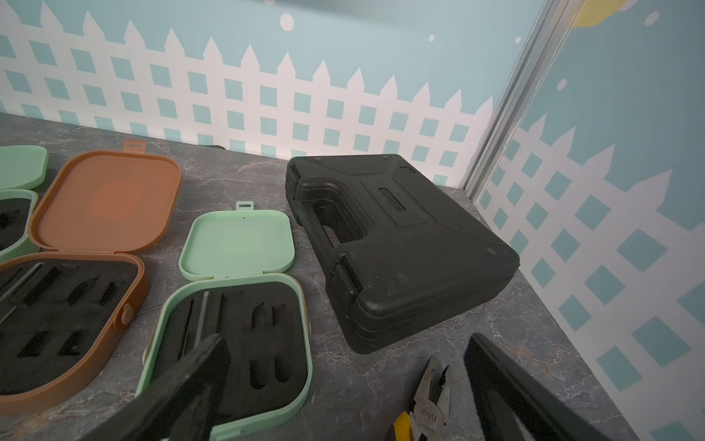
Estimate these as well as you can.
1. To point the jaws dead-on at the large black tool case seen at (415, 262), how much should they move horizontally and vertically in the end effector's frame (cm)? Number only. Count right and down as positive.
[5.8, 4.4]
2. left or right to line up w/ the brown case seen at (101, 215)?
left
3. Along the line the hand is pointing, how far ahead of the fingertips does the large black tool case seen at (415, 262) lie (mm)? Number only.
114
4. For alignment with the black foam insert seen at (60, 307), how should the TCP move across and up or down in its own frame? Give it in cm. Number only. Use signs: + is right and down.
[-21.9, 5.4]
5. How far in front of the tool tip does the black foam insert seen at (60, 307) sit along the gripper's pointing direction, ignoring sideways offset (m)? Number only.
0.074
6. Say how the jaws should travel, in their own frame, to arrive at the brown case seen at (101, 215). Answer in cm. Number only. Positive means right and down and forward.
[-24.1, 2.0, 15.0]
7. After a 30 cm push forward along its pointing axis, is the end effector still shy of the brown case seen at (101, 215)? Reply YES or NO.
NO
